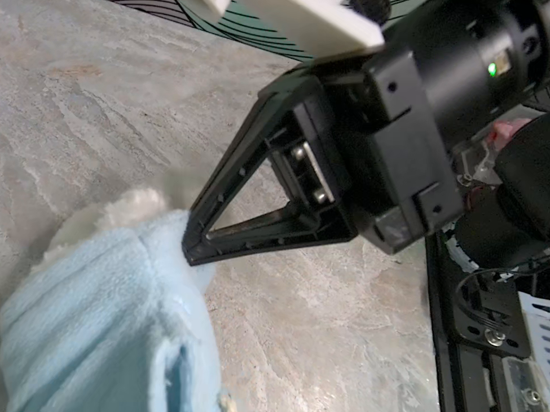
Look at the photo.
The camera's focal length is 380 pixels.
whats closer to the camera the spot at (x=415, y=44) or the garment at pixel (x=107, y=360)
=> Closer: the garment at pixel (x=107, y=360)
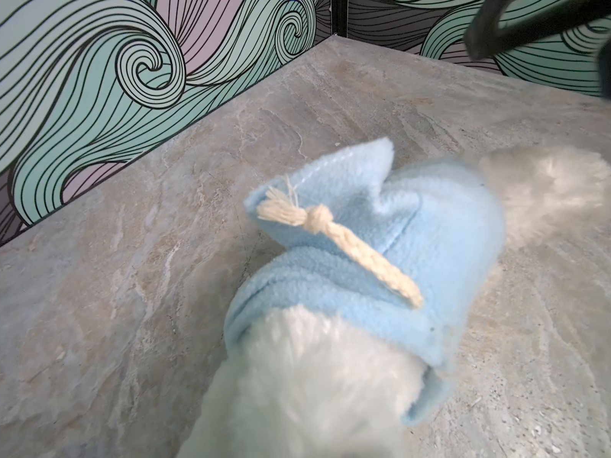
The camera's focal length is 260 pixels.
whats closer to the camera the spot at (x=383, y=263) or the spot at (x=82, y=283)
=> Closer: the spot at (x=383, y=263)
